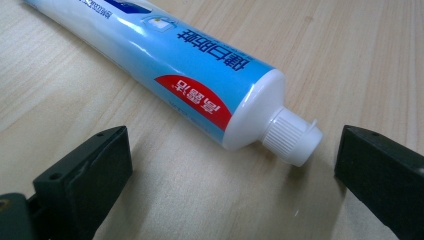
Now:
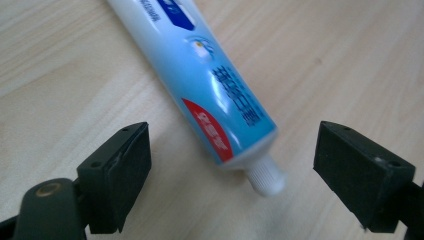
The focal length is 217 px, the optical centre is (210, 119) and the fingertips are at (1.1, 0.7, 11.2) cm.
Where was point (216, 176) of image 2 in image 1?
[235, 168]
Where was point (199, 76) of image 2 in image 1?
[163, 45]
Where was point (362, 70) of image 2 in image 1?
[365, 11]
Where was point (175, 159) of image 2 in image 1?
[174, 163]
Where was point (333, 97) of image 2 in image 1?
[344, 45]
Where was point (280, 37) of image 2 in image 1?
[257, 13]
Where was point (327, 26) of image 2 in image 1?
out of view
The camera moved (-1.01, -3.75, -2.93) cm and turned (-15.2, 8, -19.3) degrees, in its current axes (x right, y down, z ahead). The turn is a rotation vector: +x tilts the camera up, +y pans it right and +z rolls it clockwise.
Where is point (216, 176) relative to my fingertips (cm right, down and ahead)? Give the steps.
Same point in image 1: (235, 168)
Lens distortion: small
Corrected for the turn = (235, 168) rotated by (15.2, -8, 19.3) degrees = (197, 111)
Shift in y = 111 − 176 = -65 px
Pixels from centre = 111 − 119 = -8 px
Depth = (focal length × move down − pixels from centre × move ahead) ÷ shift = (217 × (-3.75) − (-8) × (-2.93)) ÷ (-65) = (-813.75 − 23.44) ÷ (-65) = -837.19 ÷ (-65) = 12.9 cm
Right of the camera = (x − centre x) × depth ÷ focal length = (216 − 210) × 12.9 ÷ 217 = 0.4 cm
Down from the camera = (y − centre y) × depth ÷ focal length = (176 − 119) × 12.9 ÷ 217 = 3.4 cm
From the fingertips = (right, down, depth) − fingertips = (0.4, 3.4, 12.9) − (1.1, 0.7, 11.2) = (-0.7, 2.7, 1.7) cm
If I closed now, would that point be between the fingertips? no
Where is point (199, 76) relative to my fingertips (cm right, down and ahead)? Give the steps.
Same point in image 1: (163, 45)
Lens distortion: small
Corrected for the turn = (163, 45) rotated by (15.2, -8, 19.3) degrees = (164, -51)
Shift in y = -51 − 76 = -127 px
Pixels from centre = -51 − 119 = -170 px
Depth = (focal length × move down − pixels from centre × move ahead) ÷ shift = (217 × (-3.75) − (-170) × (-2.93)) ÷ (-127) = (-813.75 − 498.1) ÷ (-127) = -1311.85 ÷ (-127) = 10.3 cm
Right of the camera = (x − centre x) × depth ÷ focal length = (199 − 210) × 10.3 ÷ 217 = -0.5 cm
Down from the camera = (y − centre y) × depth ÷ focal length = (76 − 119) × 10.3 ÷ 217 = -2.0 cm
From the fingertips = (right, down, depth) − fingertips = (-0.5, -2.0, 10.3) − (1.1, 0.7, 11.2) = (-1.6, -2.7, -0.9) cm
If I closed now, would that point be between the fingertips? no
